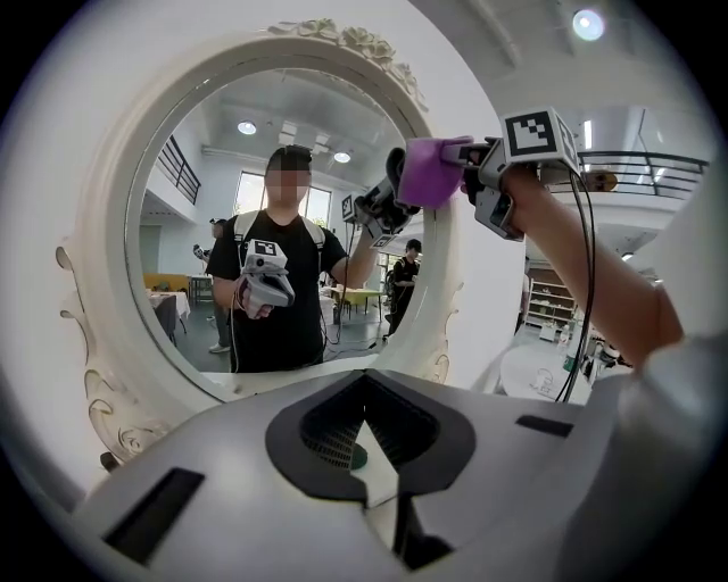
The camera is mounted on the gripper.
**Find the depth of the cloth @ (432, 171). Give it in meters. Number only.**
0.242

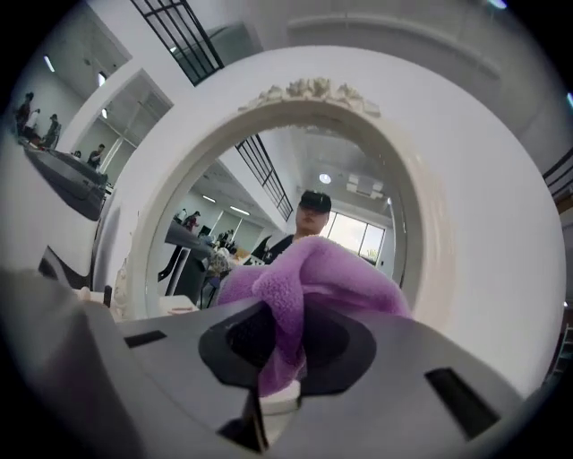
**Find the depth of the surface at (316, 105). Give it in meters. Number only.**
0.212

